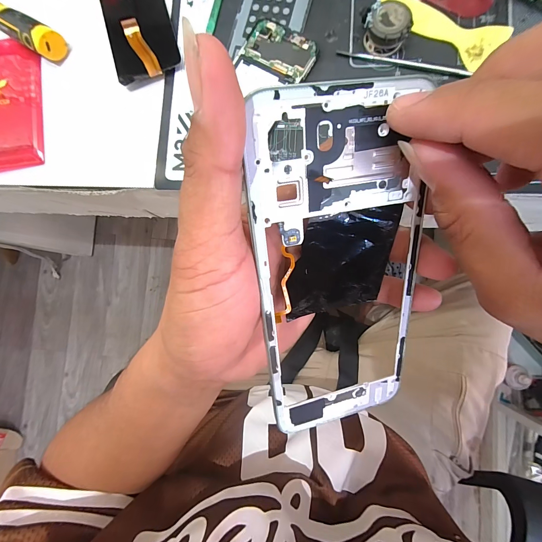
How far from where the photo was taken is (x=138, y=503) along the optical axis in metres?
0.21

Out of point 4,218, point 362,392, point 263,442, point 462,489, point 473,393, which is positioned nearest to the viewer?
point 362,392

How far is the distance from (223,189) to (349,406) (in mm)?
143

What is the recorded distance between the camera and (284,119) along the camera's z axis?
97 mm

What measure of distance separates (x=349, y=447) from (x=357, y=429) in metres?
0.02

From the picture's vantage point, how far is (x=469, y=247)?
10.0 cm

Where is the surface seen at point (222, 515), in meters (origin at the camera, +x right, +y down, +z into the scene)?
(-0.033, 0.165, 0.192)

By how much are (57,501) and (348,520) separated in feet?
0.73

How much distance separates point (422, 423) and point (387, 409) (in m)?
0.05

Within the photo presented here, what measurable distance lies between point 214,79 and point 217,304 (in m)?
0.07

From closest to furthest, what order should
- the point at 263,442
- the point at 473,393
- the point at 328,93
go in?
the point at 328,93, the point at 263,442, the point at 473,393

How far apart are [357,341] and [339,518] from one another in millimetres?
286

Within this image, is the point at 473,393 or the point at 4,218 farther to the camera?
the point at 4,218

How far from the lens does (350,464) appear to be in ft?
0.85

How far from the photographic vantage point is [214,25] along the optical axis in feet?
0.99

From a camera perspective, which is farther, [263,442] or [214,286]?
[263,442]

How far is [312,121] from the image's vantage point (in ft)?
0.33

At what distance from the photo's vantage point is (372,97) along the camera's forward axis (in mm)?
101

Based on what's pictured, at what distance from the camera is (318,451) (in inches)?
10.31

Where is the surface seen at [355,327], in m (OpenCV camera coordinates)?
(0.164, 0.110, 0.553)

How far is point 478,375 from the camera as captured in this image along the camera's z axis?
0.40 m

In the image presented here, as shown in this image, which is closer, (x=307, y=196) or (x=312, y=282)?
(x=307, y=196)

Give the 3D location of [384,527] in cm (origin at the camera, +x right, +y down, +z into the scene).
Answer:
(8.3, 18.7, 20.9)
